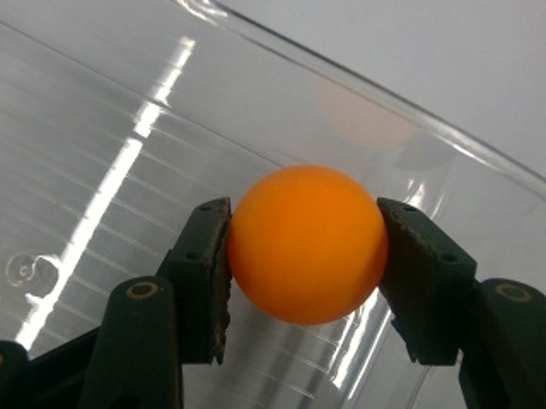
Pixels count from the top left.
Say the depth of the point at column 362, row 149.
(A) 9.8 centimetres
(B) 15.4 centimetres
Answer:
B
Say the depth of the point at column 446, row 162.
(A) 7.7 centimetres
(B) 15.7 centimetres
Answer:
B
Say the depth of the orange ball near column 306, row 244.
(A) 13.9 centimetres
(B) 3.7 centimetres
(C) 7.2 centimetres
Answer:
C
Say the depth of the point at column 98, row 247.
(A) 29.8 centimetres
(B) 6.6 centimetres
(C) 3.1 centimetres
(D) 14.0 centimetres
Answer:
D
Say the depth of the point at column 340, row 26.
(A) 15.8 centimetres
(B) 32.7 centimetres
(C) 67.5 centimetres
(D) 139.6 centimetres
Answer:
A
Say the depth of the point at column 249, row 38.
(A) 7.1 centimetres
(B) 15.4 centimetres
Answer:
B
